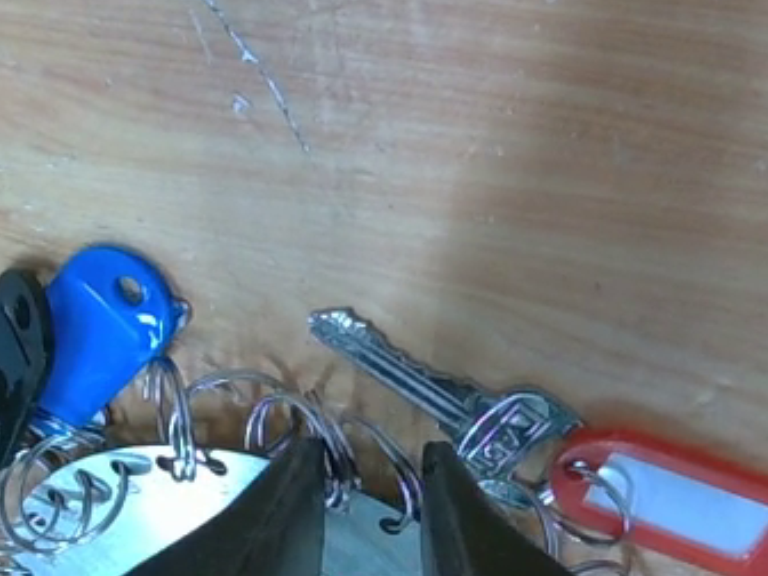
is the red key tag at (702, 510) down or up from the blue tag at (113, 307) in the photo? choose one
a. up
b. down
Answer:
b.
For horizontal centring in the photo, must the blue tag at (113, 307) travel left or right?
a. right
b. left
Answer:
a.
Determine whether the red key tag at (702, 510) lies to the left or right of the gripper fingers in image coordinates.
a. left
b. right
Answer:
b.
